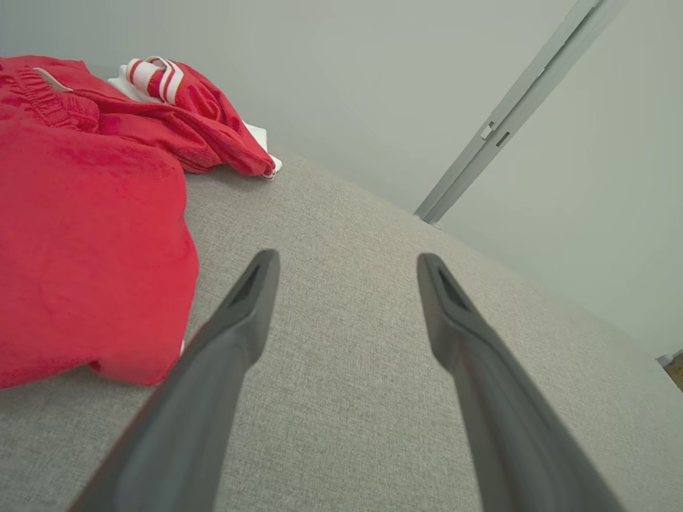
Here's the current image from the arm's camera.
Q1. Which one's nearer, the spot at [321, 461] or the spot at [501, 294]? Tell me briefly.
A1. The spot at [321, 461] is nearer.

Q2. Okay, the spot at [633, 151] versus the spot at [160, 323]: which one's closer to the camera? Tell me briefly.
A2. the spot at [160, 323]

Q3. Estimate the distance between the camera and the spot at [452, 178]. Tell me briefly.
A3. Maybe 75 centimetres.

Q4. Based on this photo, what's the distance between the spot at [160, 323] and the spot at [321, 461]? Tell me briefly.
A4. Looks like 11 centimetres.

Q5. nearer the camera? the spot at [57, 221] or the spot at [198, 409]
Tell me briefly.
A5. The spot at [198, 409].

Q6. So how far is the spot at [452, 178] from the spot at [501, 294]? Tell me briefly.
A6. About 39 centimetres, straight-line.

